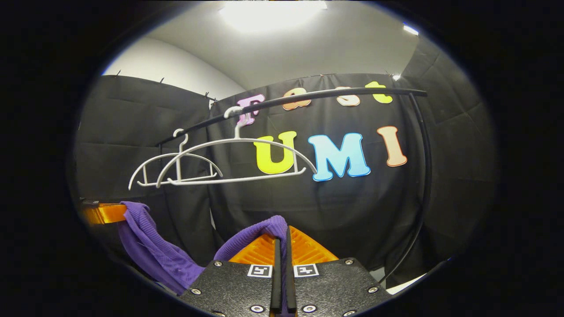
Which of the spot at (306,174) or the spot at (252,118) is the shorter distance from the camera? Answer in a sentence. Of the spot at (306,174) and the spot at (252,118), the lower depth value goes to the spot at (306,174).
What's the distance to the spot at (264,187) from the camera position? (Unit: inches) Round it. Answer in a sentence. The camera is separated from the spot at (264,187) by 34 inches.
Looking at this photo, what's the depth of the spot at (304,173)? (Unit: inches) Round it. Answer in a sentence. Seen from the camera, the spot at (304,173) lies at a depth of 32 inches.
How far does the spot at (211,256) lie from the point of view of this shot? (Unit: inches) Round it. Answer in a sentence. The spot at (211,256) appears at a camera distance of 32 inches.
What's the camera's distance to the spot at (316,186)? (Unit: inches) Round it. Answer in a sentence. The spot at (316,186) has a depth from the camera of 30 inches.
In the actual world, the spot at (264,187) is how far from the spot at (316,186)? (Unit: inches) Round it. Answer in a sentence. From the spot at (264,187) to the spot at (316,186) it is 13 inches.
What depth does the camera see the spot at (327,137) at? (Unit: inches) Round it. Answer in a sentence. The spot at (327,137) appears at a camera distance of 32 inches.
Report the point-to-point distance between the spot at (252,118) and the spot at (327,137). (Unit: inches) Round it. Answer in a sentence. The vector from the spot at (252,118) to the spot at (327,137) has a length of 24 inches.
